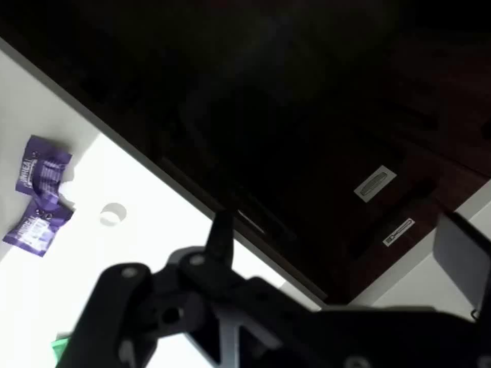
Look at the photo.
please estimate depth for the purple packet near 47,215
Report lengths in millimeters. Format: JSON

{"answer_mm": 448}

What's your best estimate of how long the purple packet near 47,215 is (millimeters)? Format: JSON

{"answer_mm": 67}

